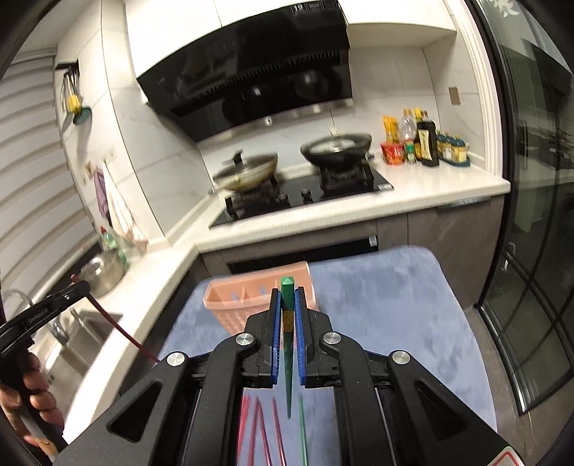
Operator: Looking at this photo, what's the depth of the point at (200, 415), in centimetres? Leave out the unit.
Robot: 4.0
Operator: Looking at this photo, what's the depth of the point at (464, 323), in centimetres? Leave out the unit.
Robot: 30.3
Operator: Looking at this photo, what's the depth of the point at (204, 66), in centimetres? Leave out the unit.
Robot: 64.2
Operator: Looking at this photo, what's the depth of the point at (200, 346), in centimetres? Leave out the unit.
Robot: 45.1
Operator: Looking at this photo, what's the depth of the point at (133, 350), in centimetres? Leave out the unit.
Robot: 42.3
